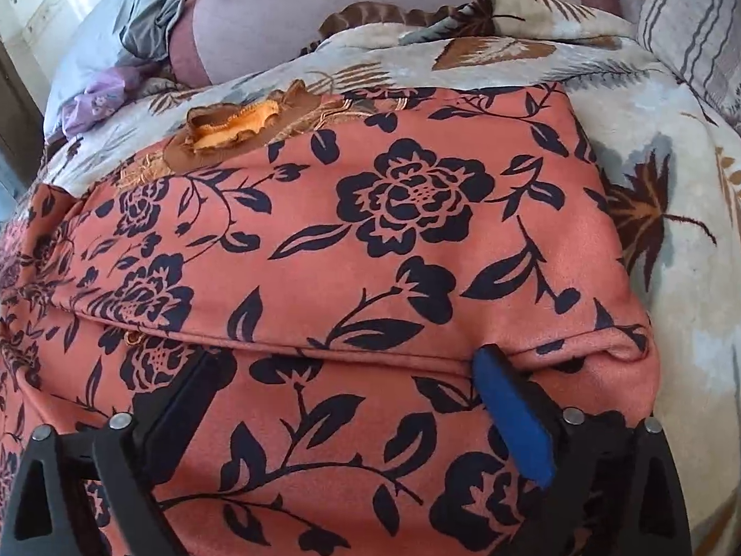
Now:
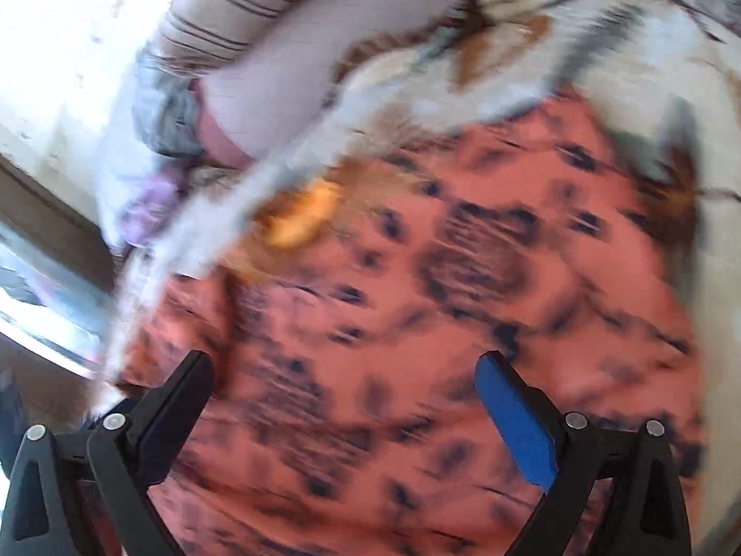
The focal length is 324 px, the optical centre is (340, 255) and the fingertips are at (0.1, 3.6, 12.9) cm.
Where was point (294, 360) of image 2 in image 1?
[168, 257]
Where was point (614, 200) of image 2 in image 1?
[582, 185]
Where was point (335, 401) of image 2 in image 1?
[199, 310]
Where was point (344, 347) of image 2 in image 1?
[231, 253]
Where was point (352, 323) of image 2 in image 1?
[249, 229]
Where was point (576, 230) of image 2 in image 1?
[534, 198]
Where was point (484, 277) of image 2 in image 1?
[420, 216]
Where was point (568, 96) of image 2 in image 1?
[555, 90]
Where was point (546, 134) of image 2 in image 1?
[524, 113]
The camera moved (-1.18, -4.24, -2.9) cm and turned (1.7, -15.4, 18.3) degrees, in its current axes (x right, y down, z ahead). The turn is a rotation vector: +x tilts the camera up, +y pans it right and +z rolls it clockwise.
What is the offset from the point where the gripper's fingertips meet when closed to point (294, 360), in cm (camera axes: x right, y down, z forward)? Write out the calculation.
Match in image 1: (168, 257)
Lens distortion: significant, but it mostly cancels in the depth
Corrected for the turn = (168, 257) rotated by (-1.7, 15.4, -18.3) degrees = (276, 302)
Shift in y = 302 - 360 = -58 px
Pixels from centre = 302 - 255 = 47 px
Depth = (focal length * move down - pixels from centre * move ahead) / shift = (324 * (-4.24) - 47 * (-2.9)) / (-58) = (-1373.76 - (-136.3)) / (-58) = -1237.46 / (-58) = 21.3 cm
Right of the camera ~ -3.1 cm
Down from the camera ~ 7.2 cm
From the fingertips = (right, down, depth) - fingertips = (-3.1, 7.2, 21.3) - (0.1, 3.6, 12.9) = (-3.2, 3.6, 8.4) cm
Would closing now pinch that exact spot? no
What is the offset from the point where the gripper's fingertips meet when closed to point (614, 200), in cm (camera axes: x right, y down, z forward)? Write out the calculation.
Match in image 1: (582, 185)
Lens distortion: too large to triangulate
Depth ~ 11.5 cm
Right of the camera ~ 13.6 cm
Down from the camera ~ -2.7 cm
From the fingertips = (right, down, depth) - fingertips = (13.6, -2.7, 11.5) - (0.1, 3.6, 12.9) = (13.5, -6.3, -1.4) cm
Would closing now pinch that exact spot? no
